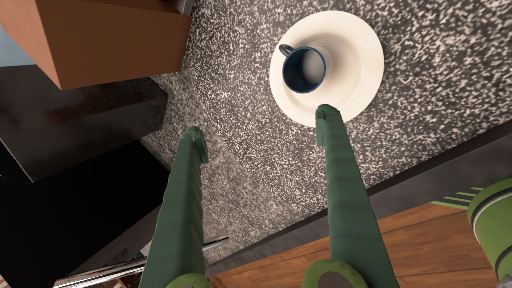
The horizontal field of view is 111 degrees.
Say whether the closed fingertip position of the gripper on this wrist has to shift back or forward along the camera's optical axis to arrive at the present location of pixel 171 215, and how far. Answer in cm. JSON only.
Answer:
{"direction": "back", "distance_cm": 13.9}

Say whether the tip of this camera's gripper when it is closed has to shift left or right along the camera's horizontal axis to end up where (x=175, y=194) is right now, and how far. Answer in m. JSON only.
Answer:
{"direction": "left", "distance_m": 0.054}

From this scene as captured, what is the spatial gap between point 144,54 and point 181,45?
0.127 m

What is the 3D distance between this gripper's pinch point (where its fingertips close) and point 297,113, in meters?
0.295

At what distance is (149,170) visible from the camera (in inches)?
38.94

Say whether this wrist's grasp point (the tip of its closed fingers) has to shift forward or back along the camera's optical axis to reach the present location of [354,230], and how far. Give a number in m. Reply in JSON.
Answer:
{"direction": "back", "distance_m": 0.164}

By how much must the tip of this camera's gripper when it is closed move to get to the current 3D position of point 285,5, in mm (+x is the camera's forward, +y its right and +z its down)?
(180, 64, -301)

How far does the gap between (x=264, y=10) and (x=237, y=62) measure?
149 millimetres

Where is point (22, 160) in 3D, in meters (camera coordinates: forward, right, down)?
(0.498, -0.649, 0.046)

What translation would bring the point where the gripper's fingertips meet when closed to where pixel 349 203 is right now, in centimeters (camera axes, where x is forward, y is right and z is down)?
(-15.1, 3.9, 4.5)

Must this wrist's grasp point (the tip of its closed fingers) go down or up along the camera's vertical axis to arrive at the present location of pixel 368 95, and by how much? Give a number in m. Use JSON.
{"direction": "up", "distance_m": 0.089}

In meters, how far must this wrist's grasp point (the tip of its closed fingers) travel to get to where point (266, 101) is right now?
0.333

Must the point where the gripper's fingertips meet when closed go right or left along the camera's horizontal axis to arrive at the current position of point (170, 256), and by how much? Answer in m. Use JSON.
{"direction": "left", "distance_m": 0.038}

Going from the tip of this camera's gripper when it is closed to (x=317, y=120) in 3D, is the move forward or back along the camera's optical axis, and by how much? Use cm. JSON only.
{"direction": "back", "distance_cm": 4.7}

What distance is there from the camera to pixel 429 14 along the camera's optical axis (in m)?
0.312

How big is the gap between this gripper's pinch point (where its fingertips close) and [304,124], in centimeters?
30.0

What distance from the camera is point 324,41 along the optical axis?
0.401m

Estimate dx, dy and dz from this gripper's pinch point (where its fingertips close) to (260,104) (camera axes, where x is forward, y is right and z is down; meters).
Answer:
(0.328, 0.010, -0.105)

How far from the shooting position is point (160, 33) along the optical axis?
505mm

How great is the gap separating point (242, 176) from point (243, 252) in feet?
1.638
